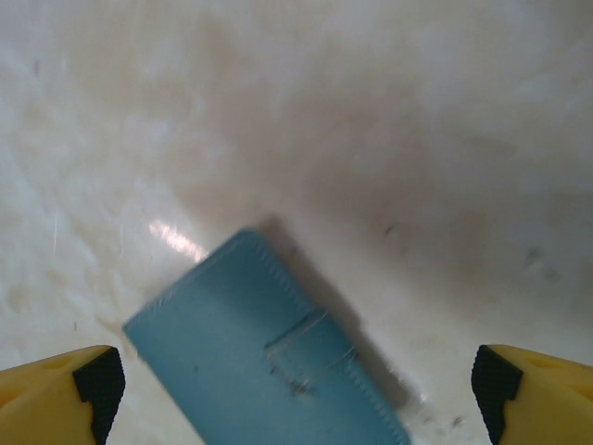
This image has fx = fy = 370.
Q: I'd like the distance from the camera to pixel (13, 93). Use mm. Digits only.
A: 169
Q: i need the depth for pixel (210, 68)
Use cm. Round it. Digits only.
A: 15
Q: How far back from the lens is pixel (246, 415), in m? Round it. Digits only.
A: 0.14
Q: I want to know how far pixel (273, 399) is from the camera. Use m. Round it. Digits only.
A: 0.14
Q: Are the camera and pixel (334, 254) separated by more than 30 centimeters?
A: no
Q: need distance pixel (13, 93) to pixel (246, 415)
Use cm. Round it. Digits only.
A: 18
